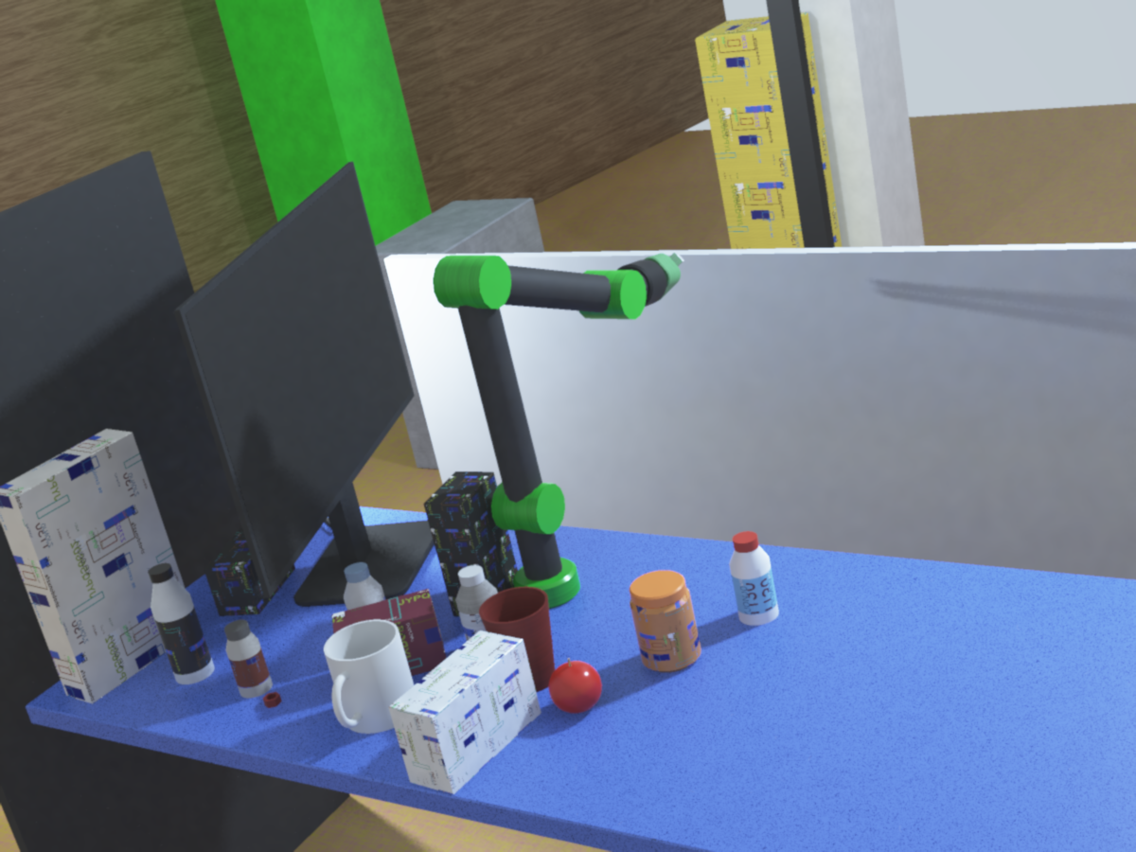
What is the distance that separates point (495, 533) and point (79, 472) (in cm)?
53.7

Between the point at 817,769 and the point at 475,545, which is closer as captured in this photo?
the point at 817,769

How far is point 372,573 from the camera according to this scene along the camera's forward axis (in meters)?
2.274

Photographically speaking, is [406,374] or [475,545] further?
[406,374]

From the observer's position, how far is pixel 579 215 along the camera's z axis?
6.081m

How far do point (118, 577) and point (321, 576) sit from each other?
0.293m

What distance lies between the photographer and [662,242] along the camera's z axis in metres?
5.549

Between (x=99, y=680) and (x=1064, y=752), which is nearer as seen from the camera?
(x=1064, y=752)

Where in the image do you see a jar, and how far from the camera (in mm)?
(664,621), 1864 mm

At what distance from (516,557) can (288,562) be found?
1.127ft

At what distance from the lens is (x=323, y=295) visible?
2.244 m

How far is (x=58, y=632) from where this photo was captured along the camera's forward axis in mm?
2084

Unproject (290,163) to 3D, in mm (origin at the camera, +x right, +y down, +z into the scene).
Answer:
(-857, -810, 5000)

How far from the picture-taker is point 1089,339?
2148 mm

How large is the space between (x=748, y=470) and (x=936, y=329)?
414 mm

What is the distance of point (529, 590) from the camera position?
1.935 m

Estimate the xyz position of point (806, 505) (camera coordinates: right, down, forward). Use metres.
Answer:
(0.368, 0.122, 2.506)

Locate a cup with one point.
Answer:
[524, 625]

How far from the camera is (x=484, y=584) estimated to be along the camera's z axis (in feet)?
6.524
